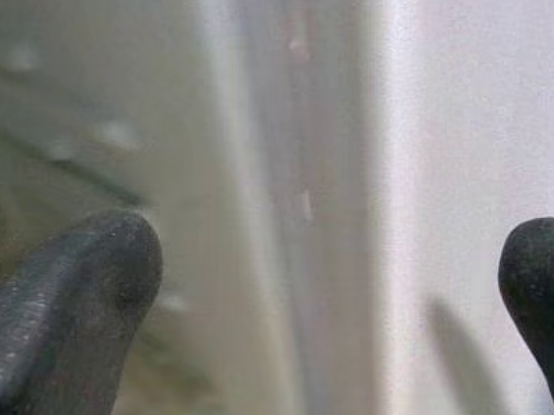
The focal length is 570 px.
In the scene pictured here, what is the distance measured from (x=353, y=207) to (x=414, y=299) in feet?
0.179

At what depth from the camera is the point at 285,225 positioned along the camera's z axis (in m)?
0.264

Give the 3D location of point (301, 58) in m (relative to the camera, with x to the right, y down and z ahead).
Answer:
(0.009, -0.053, 0.200)

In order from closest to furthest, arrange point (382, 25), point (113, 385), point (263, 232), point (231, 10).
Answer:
1. point (113, 385)
2. point (382, 25)
3. point (231, 10)
4. point (263, 232)

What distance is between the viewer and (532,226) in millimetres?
89

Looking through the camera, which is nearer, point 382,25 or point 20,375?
point 20,375

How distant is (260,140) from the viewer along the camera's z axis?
239 millimetres

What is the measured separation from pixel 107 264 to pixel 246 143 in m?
0.169

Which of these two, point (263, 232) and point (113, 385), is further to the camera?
point (263, 232)

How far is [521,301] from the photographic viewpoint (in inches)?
3.57

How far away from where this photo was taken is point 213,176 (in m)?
0.280

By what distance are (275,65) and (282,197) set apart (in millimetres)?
65

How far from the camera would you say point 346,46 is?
0.609 feet

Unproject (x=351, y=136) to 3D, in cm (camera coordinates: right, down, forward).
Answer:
(2.8, -2.6, 20.7)

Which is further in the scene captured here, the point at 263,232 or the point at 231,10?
the point at 263,232

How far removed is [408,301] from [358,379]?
3.04 inches

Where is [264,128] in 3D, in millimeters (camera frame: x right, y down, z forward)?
(-5, -33, 233)

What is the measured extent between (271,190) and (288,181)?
15 millimetres

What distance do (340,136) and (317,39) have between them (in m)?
0.037

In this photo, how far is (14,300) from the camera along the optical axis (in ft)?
0.218

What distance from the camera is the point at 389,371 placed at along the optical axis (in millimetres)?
286

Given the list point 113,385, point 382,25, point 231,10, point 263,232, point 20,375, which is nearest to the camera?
point 20,375

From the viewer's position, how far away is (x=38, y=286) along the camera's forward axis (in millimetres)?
69
